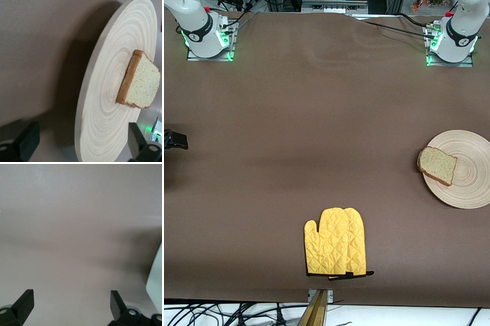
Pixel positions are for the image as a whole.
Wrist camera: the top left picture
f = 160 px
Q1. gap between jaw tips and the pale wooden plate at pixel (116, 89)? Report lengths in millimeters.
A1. 143 mm

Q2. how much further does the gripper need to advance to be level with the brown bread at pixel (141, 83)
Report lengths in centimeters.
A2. 17.7 cm

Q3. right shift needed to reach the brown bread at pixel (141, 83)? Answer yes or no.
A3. yes

